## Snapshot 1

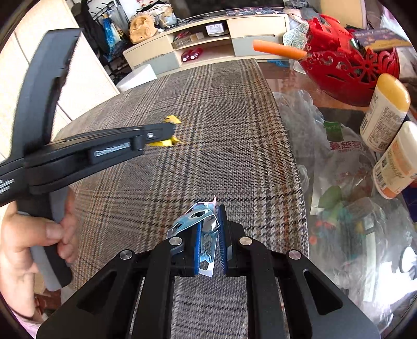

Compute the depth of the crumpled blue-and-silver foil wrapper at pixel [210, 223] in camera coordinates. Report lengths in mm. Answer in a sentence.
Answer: From where the picture was taken, the crumpled blue-and-silver foil wrapper at pixel [210, 223] is about 105mm away.
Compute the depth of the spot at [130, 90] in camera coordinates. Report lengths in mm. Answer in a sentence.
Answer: The z-distance from the camera to the spot at [130, 90] is 409mm.
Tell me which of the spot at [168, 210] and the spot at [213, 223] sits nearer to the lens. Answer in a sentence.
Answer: In the comparison between the spot at [168, 210] and the spot at [213, 223], the closer to the camera is the spot at [213, 223].
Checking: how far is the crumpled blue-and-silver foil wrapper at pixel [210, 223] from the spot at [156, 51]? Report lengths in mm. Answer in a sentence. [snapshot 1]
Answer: The vector from the crumpled blue-and-silver foil wrapper at pixel [210, 223] to the spot at [156, 51] has a length of 1556mm.
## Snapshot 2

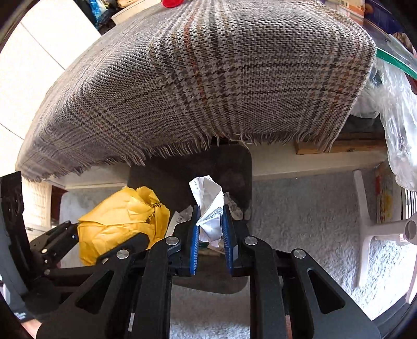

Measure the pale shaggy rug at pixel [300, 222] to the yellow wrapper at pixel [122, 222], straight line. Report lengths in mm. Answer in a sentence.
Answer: Measured in 3D, the distance from the pale shaggy rug at pixel [300, 222] to the yellow wrapper at pixel [122, 222] is 391mm.
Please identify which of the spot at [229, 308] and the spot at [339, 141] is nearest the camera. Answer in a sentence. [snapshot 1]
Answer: Of the spot at [339, 141] and the spot at [229, 308], the one nearer the lens is the spot at [229, 308].
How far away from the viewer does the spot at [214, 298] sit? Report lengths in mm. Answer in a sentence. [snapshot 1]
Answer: The distance between the camera and the spot at [214, 298] comes out to 106mm.
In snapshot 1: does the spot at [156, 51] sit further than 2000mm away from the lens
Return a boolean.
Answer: false
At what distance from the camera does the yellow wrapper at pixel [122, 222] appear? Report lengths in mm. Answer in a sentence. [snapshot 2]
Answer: The distance between the camera and the yellow wrapper at pixel [122, 222] comes out to 129mm.
